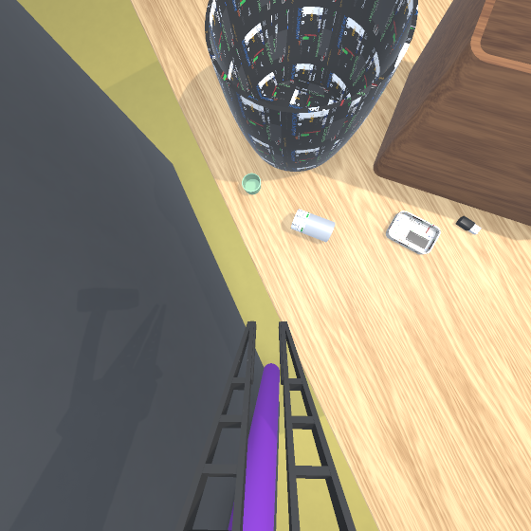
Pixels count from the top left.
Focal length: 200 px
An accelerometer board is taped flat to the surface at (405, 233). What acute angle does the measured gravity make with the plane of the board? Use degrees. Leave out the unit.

90

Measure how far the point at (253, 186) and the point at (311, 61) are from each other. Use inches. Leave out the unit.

8.5

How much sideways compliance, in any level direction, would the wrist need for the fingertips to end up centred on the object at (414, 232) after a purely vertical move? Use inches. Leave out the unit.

9.1

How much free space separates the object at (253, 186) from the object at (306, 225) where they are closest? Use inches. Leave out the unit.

2.9

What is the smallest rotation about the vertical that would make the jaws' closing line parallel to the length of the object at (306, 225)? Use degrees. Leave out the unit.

22

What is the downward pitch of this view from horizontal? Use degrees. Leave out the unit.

83

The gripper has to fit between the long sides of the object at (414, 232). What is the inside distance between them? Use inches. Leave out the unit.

1.7

